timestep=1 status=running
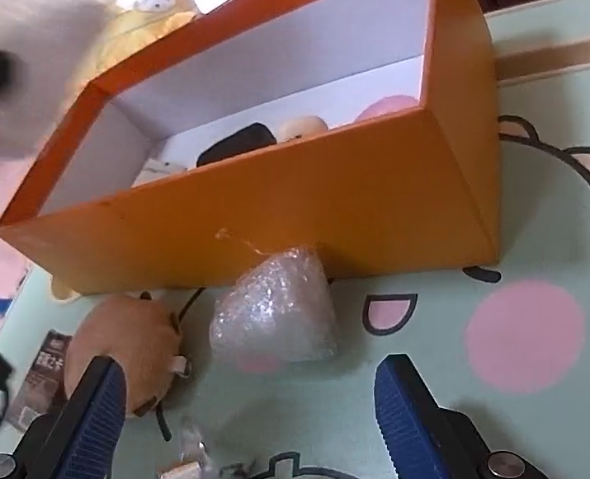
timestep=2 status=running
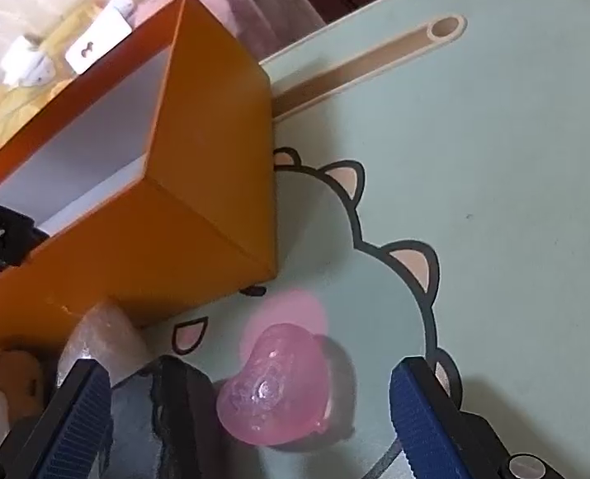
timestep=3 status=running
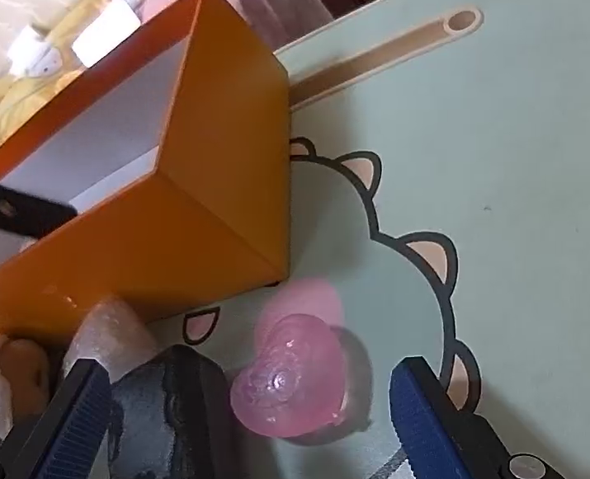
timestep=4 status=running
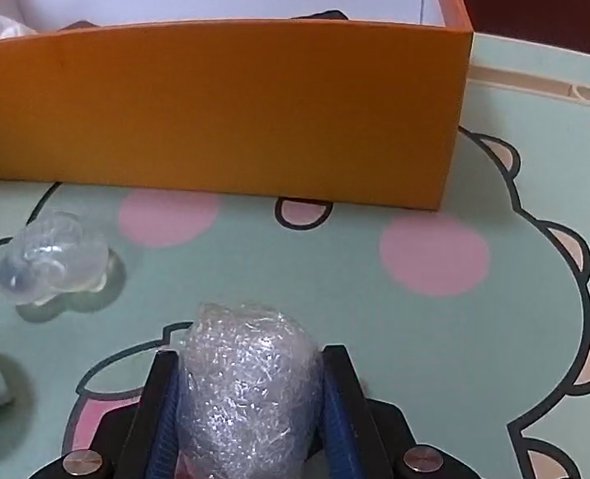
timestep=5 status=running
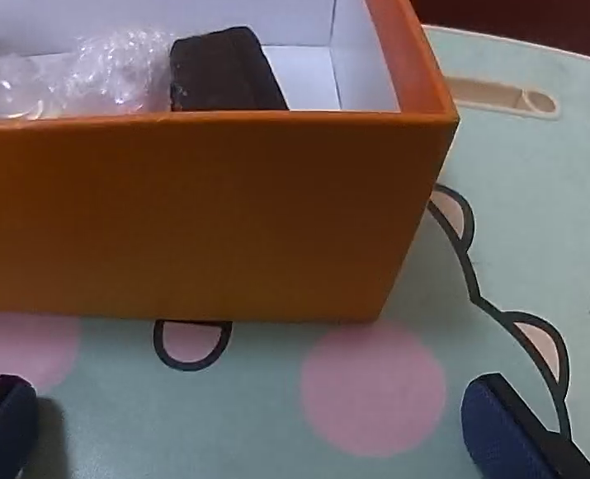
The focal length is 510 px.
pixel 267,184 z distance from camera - 8.1 centimetres
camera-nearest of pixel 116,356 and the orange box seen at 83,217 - the orange box seen at 83,217
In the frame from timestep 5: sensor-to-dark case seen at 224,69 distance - 11.9 centimetres
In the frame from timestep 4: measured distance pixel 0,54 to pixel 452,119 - 14.6 centimetres
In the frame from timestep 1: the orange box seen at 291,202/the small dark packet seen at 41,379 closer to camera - the orange box
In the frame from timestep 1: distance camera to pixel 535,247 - 15.0 centimetres
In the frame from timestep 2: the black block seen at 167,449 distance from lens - 13.4 centimetres
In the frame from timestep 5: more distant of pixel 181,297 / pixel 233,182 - pixel 181,297
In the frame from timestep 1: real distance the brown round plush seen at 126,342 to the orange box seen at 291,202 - 9.0 centimetres
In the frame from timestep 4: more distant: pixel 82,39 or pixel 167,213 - pixel 167,213
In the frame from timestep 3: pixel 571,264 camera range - 12.8 centimetres
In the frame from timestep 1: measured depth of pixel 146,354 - 18.7 centimetres
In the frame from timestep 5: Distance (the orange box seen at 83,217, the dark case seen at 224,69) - 5.5 centimetres
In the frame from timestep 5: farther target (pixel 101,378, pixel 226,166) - pixel 101,378
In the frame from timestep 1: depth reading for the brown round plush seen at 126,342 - 18.9 centimetres
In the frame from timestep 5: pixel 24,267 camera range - 9.9 centimetres
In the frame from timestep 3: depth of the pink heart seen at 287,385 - 14.4 centimetres
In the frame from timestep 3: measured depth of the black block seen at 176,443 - 13.4 centimetres
